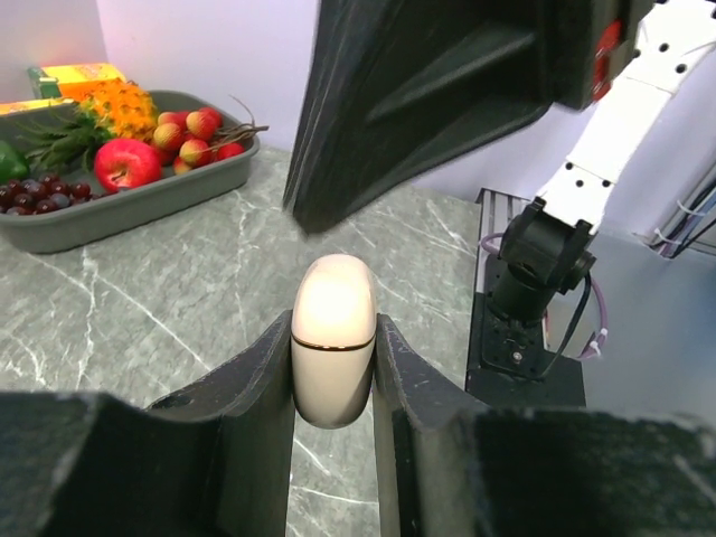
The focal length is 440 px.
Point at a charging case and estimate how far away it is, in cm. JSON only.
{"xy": [333, 356], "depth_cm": 10.6}
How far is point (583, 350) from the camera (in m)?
0.50
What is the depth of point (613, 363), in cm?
49.6
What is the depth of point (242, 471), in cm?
7.2
